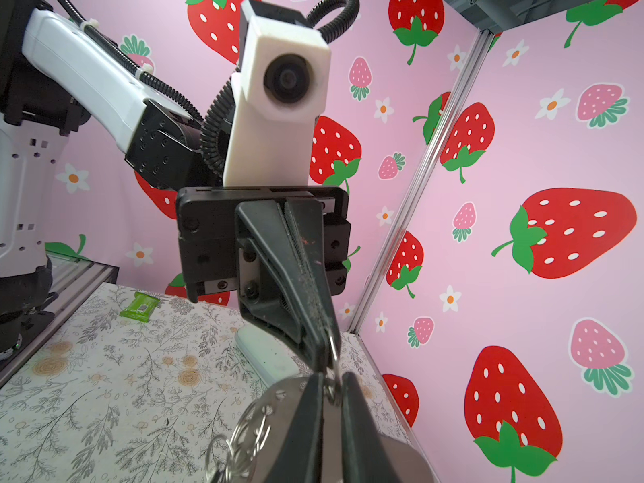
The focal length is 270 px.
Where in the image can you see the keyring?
[243,425]

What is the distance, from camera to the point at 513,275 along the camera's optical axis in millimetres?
534

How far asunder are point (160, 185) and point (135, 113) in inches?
2.53

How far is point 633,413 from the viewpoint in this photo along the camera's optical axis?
34.6cm

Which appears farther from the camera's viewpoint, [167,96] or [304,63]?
[167,96]

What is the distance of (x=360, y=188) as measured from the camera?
2.705 feet

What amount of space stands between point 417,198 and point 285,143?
77.6 cm

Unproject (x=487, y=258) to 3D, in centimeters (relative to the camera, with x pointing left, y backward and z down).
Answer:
(-37.3, -59.3, 3.6)

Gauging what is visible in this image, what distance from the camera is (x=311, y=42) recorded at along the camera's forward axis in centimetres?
10.5

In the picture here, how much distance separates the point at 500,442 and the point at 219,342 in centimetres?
58.8

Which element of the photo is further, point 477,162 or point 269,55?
point 477,162

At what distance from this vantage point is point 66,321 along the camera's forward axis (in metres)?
0.530

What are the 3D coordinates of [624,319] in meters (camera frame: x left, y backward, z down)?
(-0.438, -0.374, 0.105)

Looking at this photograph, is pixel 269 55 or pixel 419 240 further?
pixel 419 240

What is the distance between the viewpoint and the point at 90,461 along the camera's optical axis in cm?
36.1

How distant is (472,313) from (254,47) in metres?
0.648

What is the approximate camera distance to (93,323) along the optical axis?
1.803 feet

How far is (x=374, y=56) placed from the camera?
0.721 metres
